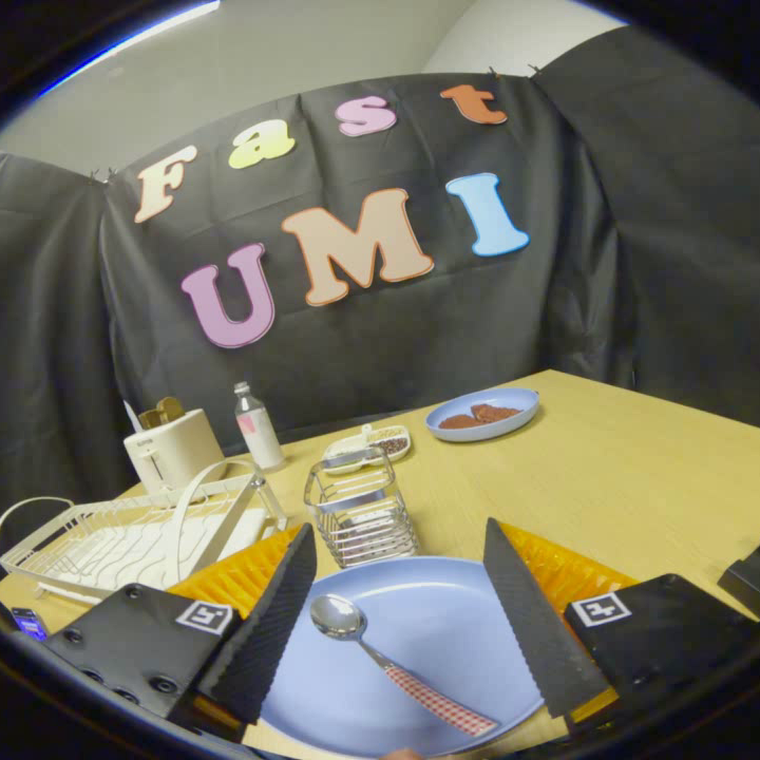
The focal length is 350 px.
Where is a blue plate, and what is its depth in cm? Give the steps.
Location: (506, 397)
Endpoints: (429, 428), (537, 401)
Span in pixels = sqrt((537 - 429)**2 + (428 - 401)**2) = 111 px
Real span ~ 20.5 cm
Depth = focal length * real span / span in pixels = 350 * 20.5 / 111 = 64.6 cm
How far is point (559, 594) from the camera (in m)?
0.080
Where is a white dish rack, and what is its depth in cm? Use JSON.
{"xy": [139, 539], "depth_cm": 38.1}
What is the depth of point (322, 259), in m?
0.905
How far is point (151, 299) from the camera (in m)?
0.870
